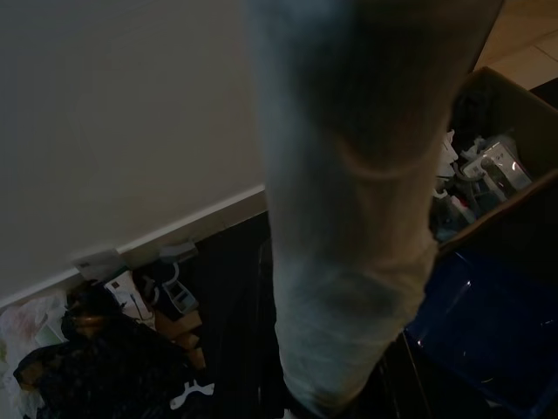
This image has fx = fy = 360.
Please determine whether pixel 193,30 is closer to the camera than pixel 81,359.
Yep.
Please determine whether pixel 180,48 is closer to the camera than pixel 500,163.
Yep.
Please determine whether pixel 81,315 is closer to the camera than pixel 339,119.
Nope.
